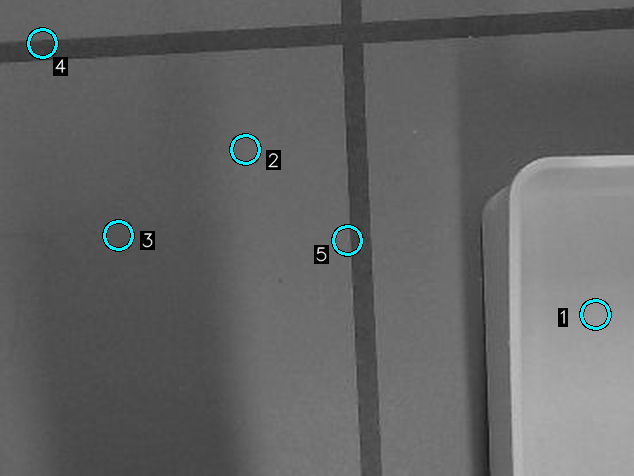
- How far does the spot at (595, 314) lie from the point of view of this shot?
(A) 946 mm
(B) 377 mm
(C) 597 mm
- (B)
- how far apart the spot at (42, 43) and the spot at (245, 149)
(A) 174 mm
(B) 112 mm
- (B)
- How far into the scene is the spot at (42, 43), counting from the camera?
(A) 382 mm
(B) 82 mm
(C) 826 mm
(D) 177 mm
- (A)
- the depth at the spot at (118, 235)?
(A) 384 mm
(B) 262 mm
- (A)
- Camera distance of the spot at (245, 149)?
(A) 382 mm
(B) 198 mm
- (A)
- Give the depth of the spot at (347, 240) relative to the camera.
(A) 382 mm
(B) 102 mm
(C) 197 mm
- (A)
